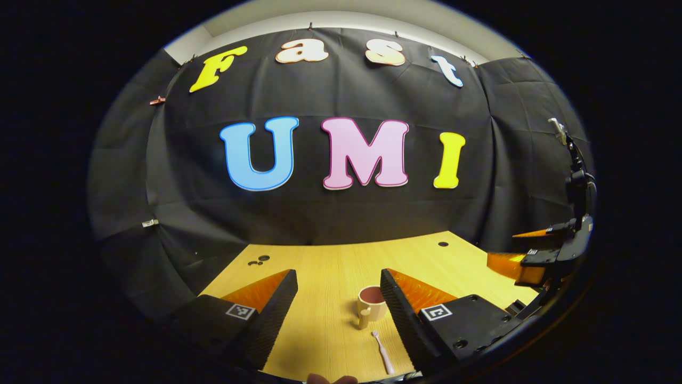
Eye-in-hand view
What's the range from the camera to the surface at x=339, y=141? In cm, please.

61.9 centimeters.

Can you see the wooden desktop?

Yes.

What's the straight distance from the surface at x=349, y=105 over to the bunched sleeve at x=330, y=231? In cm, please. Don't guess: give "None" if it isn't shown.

None

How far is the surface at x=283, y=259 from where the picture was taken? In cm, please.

63.8 centimeters.

